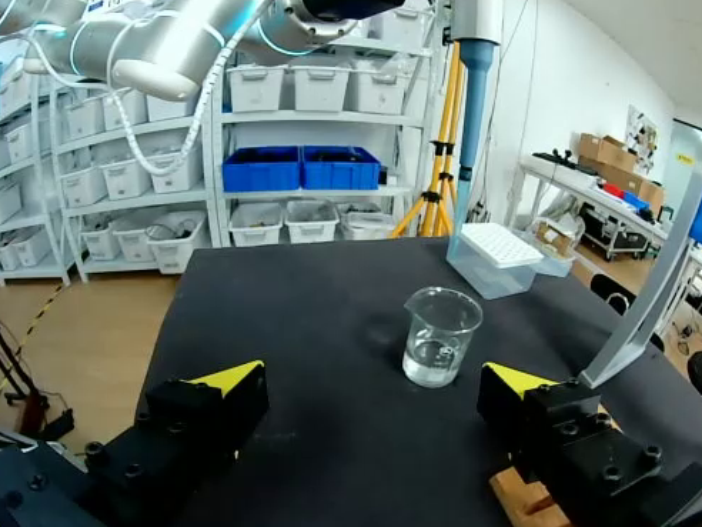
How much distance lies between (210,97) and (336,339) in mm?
1483

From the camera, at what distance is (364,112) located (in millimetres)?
1432

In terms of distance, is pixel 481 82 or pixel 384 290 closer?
pixel 481 82

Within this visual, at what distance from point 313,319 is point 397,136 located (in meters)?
1.930

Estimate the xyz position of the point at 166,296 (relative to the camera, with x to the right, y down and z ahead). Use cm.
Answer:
(-107.6, 19.0, 150.4)

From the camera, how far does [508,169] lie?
241.0 centimetres

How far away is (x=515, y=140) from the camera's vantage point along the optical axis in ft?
7.453

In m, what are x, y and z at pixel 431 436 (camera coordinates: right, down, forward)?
(0.067, 0.151, 0.224)

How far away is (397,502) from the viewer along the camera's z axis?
0.564ft

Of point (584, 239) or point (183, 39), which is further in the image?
point (584, 239)

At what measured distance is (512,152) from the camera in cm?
232.8

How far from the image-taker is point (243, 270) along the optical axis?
0.441 metres

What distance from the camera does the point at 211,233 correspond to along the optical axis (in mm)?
1625

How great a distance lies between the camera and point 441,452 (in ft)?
0.687

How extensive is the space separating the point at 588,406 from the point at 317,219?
1.948 metres

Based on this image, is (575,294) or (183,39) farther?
(575,294)

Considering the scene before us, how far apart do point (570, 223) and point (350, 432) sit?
295.0 cm

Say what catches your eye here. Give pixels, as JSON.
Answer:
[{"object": "beaker", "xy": [440, 337]}]
